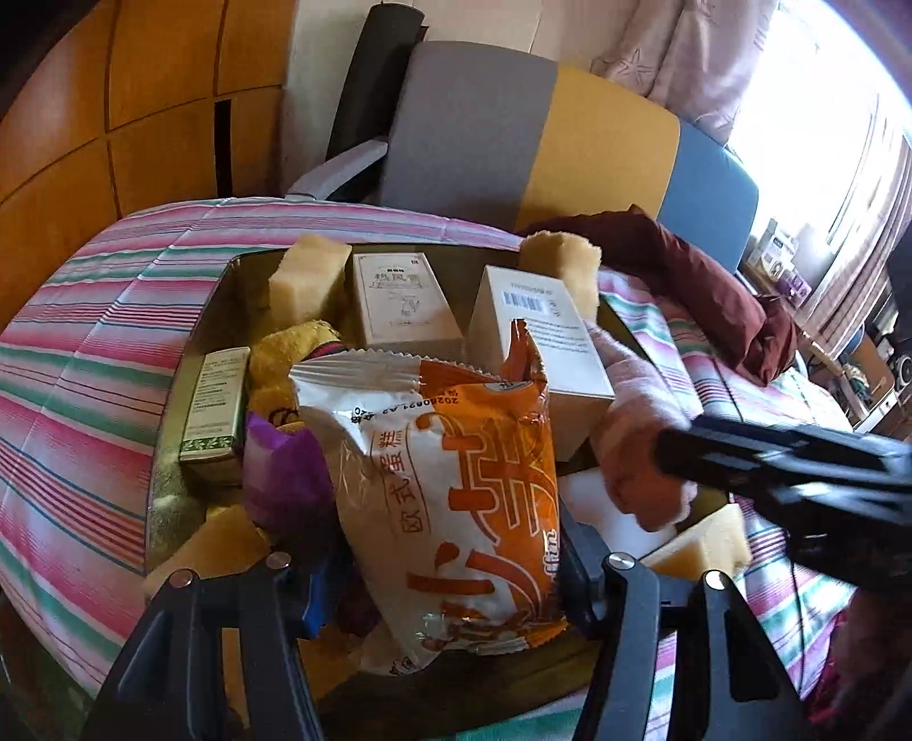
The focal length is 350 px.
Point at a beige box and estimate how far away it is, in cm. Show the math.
Pixel: (405, 302)
Edge pixels: (355, 308), (449, 305)
Apparent size = sqrt((449 - 355)^2 + (308 - 305)^2) = 94 px
Physical size: about 5.2 cm
Distance from the camera = focal length * physical size / apparent size = 350 * 5.2 / 94 = 19.4 cm
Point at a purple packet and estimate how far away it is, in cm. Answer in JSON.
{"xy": [284, 474], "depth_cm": 11.0}
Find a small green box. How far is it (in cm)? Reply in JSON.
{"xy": [213, 406], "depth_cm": 14.4}
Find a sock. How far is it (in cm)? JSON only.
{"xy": [638, 421], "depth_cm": 14.0}
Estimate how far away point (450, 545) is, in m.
0.076
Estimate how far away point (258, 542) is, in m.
0.108
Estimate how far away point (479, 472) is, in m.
0.080
